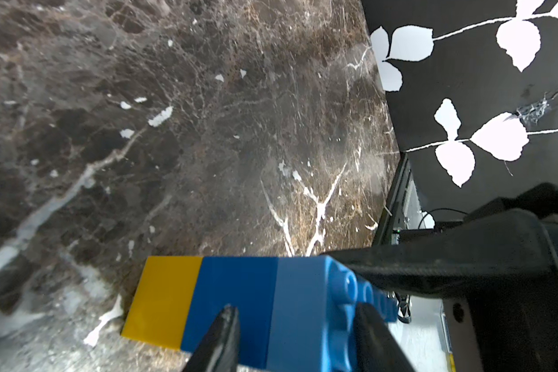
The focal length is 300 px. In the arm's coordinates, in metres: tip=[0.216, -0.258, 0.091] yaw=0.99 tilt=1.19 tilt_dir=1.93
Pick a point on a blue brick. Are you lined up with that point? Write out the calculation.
Blue brick: at (236, 285)
Where the gripper would land if lowered vertically: (290, 316)
Gap right in the image ≈ -0.002 m
Gap up in the image ≈ 0.008 m
Image right, in the arm's axes = (cos(yaw), sin(yaw)) = (cos(0.99), sin(0.99)) = (0.549, 0.836)
Image up, in the arm's axes = (-sin(yaw), cos(yaw)) = (-0.836, 0.549)
Move = gap right × image right + gap up × image up = -0.002 × (0.549, 0.836) + 0.008 × (-0.836, 0.549) = (-0.008, 0.003) m
New position = tip + move = (0.216, -0.258) + (-0.008, 0.003) = (0.208, -0.255) m
Length of the move = √((-0.008)² + 0.003²) = 0.009 m
Lined up (within 0.02 m)? 0.009 < 0.02, so yes
